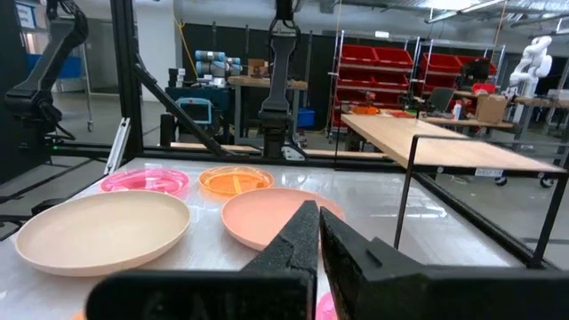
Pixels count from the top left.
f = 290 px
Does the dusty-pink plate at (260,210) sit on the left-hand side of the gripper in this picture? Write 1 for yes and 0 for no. 1
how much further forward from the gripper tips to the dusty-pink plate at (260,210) 13.3 inches ahead.
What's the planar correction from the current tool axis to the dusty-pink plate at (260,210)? Shift 2.2 inches to the left and 7.7 inches down.
